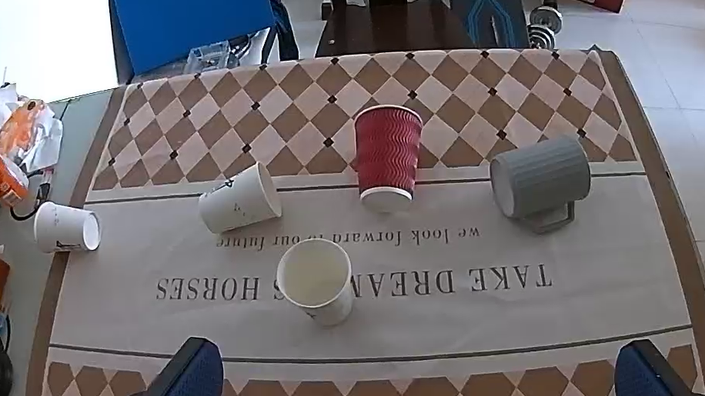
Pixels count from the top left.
In image pixels, stepping by dx = x of the red cup seen at [389, 131] minus x of the grey mug moves you which way, left or right? Answer: left
If this photo were mirrored by mistake, on which side of the grey mug would the white paper cup seen at [315, 269] appear, left or right? Answer: right
If a banner gradually covered the image from the bottom up, which of the grey mug or the white paper cup seen at [315, 269] would be hidden first? Answer: the white paper cup
